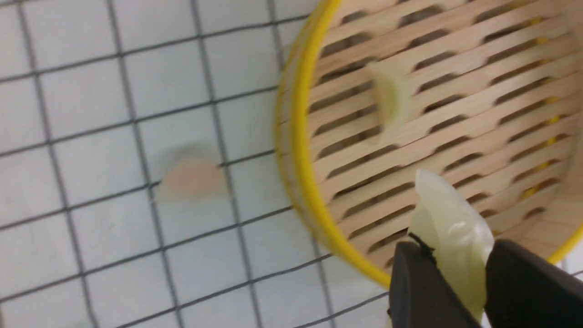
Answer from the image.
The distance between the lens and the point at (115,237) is 25.7 cm.
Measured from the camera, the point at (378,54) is 26.3 cm away.
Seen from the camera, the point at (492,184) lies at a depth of 28.1 cm.
